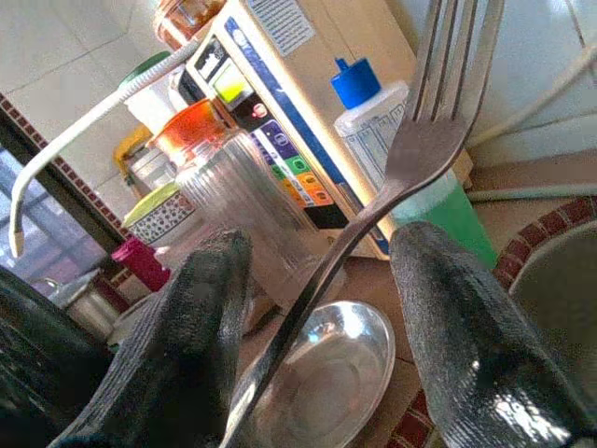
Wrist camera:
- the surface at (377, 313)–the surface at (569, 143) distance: 24.9 cm
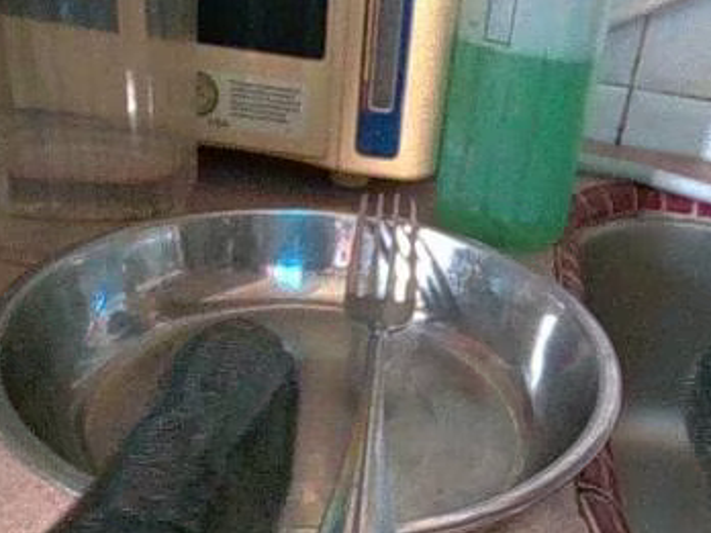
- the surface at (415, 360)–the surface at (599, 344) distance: 6.1 cm
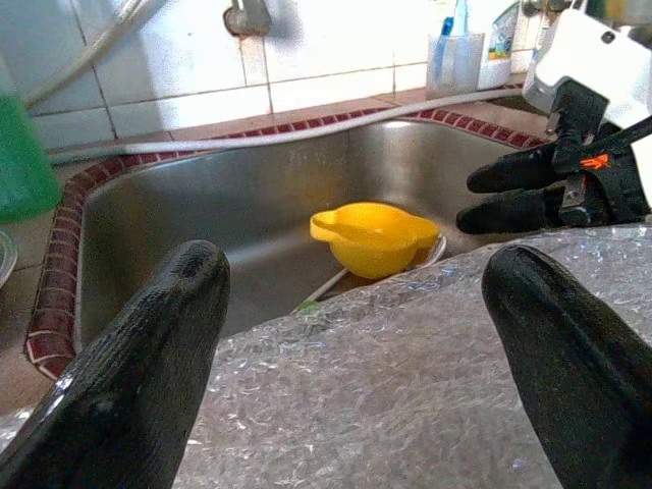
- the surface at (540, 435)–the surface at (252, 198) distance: 41.9 cm
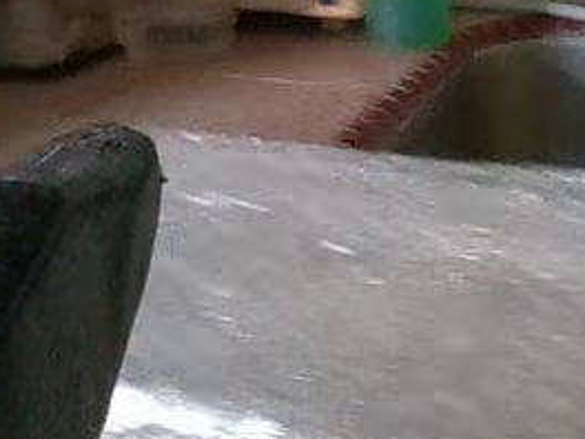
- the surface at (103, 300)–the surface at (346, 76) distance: 50.4 cm
